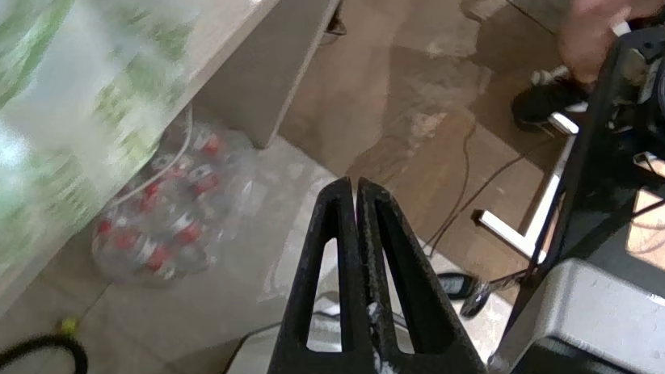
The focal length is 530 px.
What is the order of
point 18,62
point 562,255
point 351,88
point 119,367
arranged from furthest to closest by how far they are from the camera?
1. point 351,88
2. point 119,367
3. point 562,255
4. point 18,62

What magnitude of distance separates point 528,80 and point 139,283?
1.206m

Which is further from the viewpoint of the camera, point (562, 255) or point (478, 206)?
point (478, 206)

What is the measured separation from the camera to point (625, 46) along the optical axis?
43.6cm

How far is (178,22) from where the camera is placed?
1.088 feet

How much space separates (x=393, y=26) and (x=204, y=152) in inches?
26.69

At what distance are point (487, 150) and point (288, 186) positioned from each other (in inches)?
22.54

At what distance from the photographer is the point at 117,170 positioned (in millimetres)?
277

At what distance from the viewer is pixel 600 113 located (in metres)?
0.397

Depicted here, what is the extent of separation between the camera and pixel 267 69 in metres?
1.013

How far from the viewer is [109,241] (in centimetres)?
105.2

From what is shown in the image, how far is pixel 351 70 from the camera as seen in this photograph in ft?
4.737

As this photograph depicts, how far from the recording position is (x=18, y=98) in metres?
0.242

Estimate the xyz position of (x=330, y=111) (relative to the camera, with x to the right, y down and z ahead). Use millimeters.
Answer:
(-12, -195, 1389)

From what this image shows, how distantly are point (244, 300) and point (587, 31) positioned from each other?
976mm

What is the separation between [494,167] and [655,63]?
107.1 centimetres

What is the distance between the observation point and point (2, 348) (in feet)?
3.284

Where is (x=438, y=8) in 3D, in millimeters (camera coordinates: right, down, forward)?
(303, -520, 1581)

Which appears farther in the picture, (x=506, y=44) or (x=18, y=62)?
(x=506, y=44)

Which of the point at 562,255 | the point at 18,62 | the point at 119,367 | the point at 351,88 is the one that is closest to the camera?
the point at 18,62

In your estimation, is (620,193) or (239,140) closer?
(620,193)

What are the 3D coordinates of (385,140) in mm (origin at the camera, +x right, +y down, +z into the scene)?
(133, -121, 1407)

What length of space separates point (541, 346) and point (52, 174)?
0.943ft
